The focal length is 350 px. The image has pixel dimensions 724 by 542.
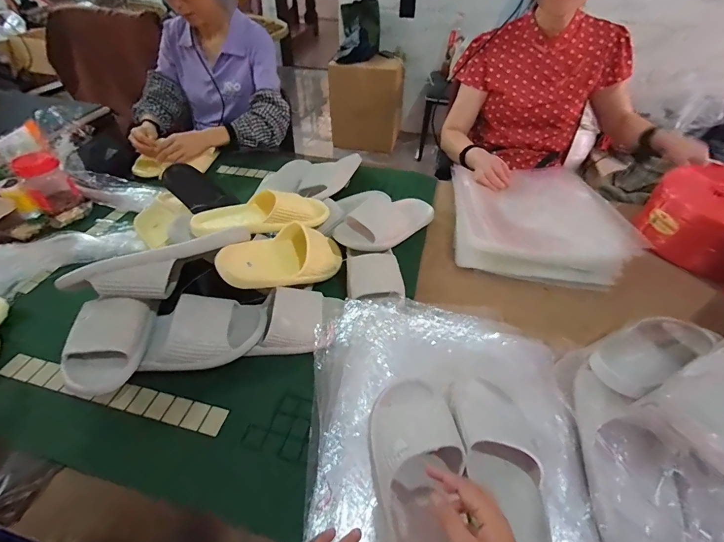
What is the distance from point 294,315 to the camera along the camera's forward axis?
1.905 feet

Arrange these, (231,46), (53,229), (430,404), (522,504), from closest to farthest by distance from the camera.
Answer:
(522,504) → (430,404) → (53,229) → (231,46)

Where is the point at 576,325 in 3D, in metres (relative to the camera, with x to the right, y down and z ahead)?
(0.388, 0.098, 0.639)

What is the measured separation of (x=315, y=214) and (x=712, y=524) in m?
0.693

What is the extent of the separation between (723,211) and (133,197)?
4.214 feet

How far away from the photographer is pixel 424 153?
85.95 inches

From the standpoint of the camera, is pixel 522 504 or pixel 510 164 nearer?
pixel 522 504

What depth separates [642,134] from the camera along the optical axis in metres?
0.977

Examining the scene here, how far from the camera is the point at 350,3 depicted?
6.516ft

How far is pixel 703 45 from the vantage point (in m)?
1.723

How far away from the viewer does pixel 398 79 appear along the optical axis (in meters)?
2.048

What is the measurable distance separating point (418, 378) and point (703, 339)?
391mm

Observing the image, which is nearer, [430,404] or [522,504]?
[522,504]

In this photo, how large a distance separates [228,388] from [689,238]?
0.921 m

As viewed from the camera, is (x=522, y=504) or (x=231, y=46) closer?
(x=522, y=504)

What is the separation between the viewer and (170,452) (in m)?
0.645

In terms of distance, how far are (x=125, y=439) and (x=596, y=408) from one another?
740mm

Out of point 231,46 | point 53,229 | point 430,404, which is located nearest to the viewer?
point 430,404

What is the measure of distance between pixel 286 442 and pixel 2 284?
648 mm

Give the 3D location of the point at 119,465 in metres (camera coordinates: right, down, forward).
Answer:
(-0.413, 0.332, 0.604)

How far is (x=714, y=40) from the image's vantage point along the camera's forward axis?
169.8 cm

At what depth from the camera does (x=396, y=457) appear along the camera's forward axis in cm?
42.4

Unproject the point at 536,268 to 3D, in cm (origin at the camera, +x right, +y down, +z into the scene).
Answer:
(34.3, -0.4, 69.5)
